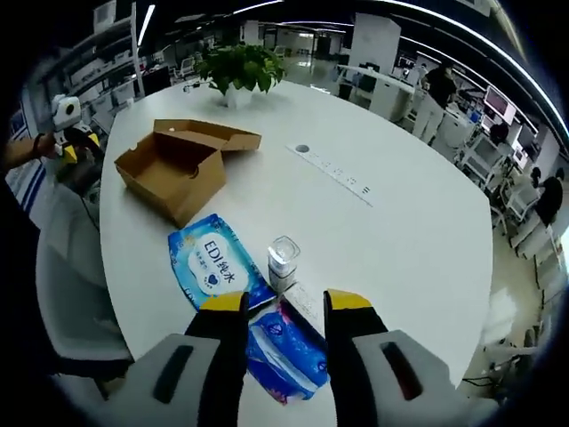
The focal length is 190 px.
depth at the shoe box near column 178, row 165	44.7 cm
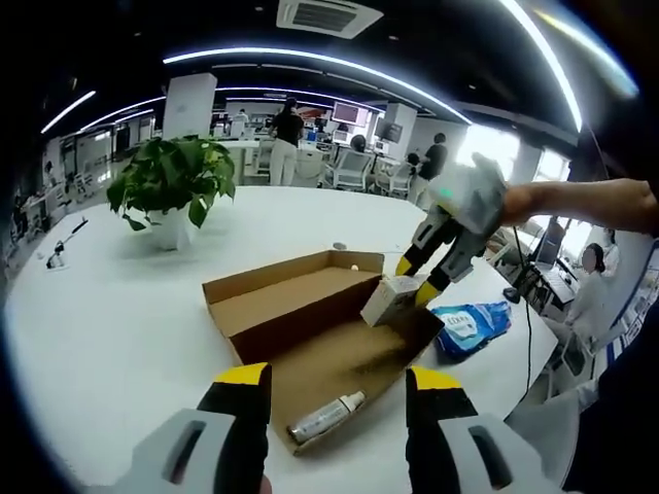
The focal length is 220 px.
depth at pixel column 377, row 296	25.1 cm
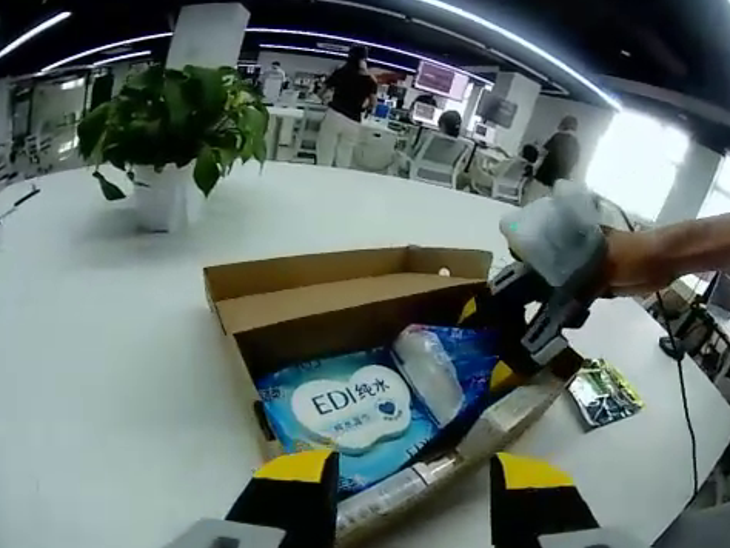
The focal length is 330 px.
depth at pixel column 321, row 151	269.5 cm
